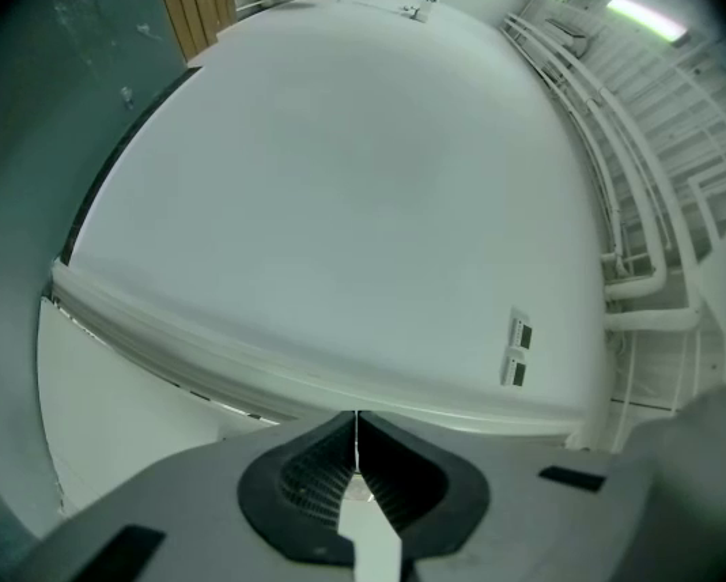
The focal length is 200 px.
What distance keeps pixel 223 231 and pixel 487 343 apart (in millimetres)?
702

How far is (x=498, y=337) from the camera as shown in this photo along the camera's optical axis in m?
0.51

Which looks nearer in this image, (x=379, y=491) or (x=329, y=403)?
(x=379, y=491)

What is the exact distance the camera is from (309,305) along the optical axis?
40.5cm

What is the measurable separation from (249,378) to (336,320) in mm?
207

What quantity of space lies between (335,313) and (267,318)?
13.8cm

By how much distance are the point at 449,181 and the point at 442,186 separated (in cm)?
4.2

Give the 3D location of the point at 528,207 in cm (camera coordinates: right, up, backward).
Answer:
(64.6, 34.0, -66.3)

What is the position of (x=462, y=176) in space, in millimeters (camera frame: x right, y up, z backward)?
(322, 376, -591)

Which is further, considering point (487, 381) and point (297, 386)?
point (487, 381)

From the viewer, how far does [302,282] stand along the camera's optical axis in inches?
16.16

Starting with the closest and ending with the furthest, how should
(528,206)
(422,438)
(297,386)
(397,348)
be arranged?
(422,438) → (297,386) → (397,348) → (528,206)

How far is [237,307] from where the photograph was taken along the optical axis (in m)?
0.37

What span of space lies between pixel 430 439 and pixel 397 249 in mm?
444

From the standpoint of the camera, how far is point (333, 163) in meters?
0.49

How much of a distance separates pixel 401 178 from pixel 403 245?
202 mm

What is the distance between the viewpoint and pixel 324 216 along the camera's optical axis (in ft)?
1.48

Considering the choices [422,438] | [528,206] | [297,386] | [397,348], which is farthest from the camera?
[528,206]

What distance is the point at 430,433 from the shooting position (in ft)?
0.24

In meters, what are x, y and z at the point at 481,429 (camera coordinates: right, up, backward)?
(0.317, -0.356, -0.427)

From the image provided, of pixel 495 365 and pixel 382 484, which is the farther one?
pixel 495 365

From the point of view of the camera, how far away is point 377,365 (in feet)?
1.36

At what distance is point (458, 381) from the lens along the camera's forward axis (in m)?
0.45
